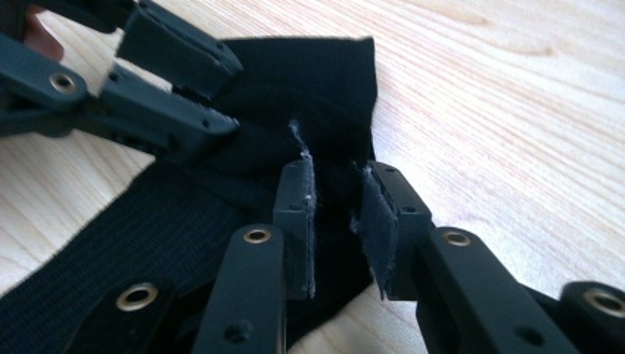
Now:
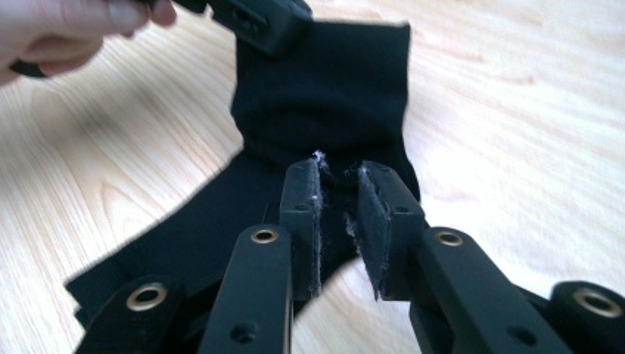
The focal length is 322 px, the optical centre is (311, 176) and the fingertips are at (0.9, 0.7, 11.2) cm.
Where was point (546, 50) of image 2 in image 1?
[566, 13]
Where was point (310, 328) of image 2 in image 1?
out of view
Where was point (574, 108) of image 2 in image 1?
[604, 89]
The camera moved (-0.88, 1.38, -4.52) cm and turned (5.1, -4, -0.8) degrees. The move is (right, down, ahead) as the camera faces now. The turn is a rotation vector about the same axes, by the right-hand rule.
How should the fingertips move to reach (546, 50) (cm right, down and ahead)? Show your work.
In image 1: (566, 13)
Lens distortion: small
Corrected for the turn = (566, 13) rotated by (-5.1, 4, 0.8) degrees = (595, 43)
Disparity in x = 595 - 546 = 49 px
Pixels from centre = 595 - 311 = 284 px
Depth = (focal length × move right - pixels from centre × move ahead) / disparity = (322 × (-0.88) - 284 × (-4.52)) / 49 = (-283.36 - (-1283.68)) / 49 = 1000.32 / 49 = 20.4 cm
Right of the camera ≈ 15.1 cm
Down from the camera ≈ -8.0 cm
Offset = (right, down, depth) - fingertips = (15.1, -8.0, 20.4) - (0.9, 0.7, 11.2) = (14.2, -8.7, 9.2) cm
Between the fingers? no
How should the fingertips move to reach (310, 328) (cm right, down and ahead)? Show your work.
In image 1: out of view, so can't triangulate
Depth by eye ≈ 13.0 cm
Right of the camera = (x - centre x) × depth / focal length = (310 - 311) × 13.0 / 322 = 0.0 cm
Down from the camera = (y - centre y) × depth / focal length = (328 - 176) × 13.0 / 322 = 6.1 cm
Offset = (right, down, depth) - fingertips = (0.0, 6.1, 13.0) - (0.9, 0.7, 11.2) = (-0.9, 5.4, 1.8) cm
Between the fingers? no
